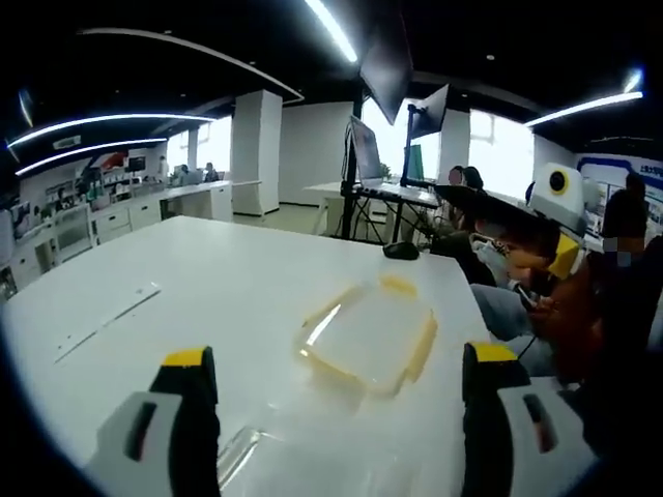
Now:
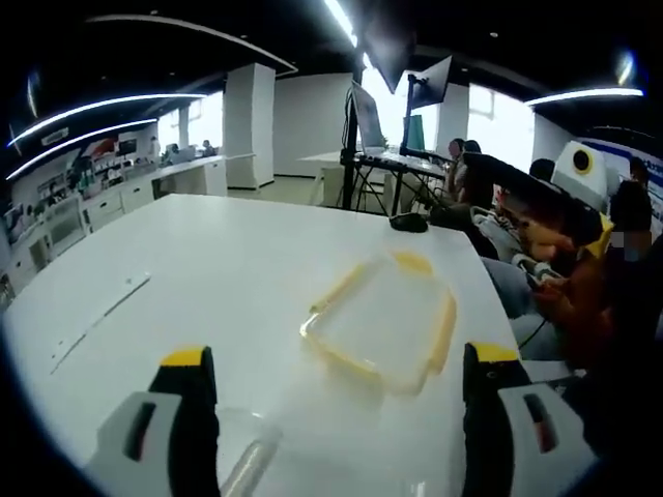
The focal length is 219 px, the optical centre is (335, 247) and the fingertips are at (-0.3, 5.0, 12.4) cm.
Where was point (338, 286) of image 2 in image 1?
[329, 305]
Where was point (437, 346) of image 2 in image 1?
[414, 358]
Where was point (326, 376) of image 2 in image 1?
[315, 380]
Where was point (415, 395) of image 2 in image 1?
[391, 399]
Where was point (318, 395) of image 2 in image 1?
[307, 396]
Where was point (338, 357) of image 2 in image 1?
[326, 364]
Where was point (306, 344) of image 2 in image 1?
[297, 353]
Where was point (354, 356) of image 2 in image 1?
[340, 364]
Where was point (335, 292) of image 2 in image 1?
[326, 310]
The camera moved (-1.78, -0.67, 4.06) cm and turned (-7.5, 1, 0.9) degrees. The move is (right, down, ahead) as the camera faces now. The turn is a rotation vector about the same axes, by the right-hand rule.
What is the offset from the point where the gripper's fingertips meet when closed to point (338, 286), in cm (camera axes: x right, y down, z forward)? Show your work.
In image 1: (329, 305)
Lens distortion: small
Corrected for the turn = (329, 305) rotated by (7.5, -1, -0.9) degrees = (326, 275)
Shift in x = 326 − 338 = -12 px
Pixels from centre = 326 − 335 = -9 px
Depth = (focal length × move right − pixels from centre × move ahead) ÷ shift = (219 × (-1.78) − (-9) × 4.06) ÷ (-12) = (-389.82 − (-36.54)) ÷ (-12) = -353.28 ÷ (-12) = 29.4 cm
Right of the camera = (x − centre x) × depth ÷ focal length = (338 − 335) × 29.4 ÷ 219 = 0.4 cm
Down from the camera = (y − centre y) × depth ÷ focal length = (286 − 247) × 29.4 ÷ 219 = 5.2 cm
Offset = (right, down, depth) − fingertips = (0.4, 5.2, 29.4) − (-0.3, 5.0, 12.4) = (0.7, 0.2, 17.0) cm
Would the fingertips close on that exact spot? no
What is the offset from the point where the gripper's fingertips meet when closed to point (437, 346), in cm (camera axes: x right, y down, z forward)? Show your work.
In image 1: (414, 358)
Lens distortion: too large to triangulate
Estimated depth ≈ 19.7 cm
Right of the camera ≈ 10.8 cm
Down from the camera ≈ 10.5 cm
Offset = (right, down, depth) − fingertips = (10.8, 10.5, 19.7) − (-0.3, 5.0, 12.4) = (11.1, 5.5, 7.3) cm
Would the fingertips close on that exact spot? no
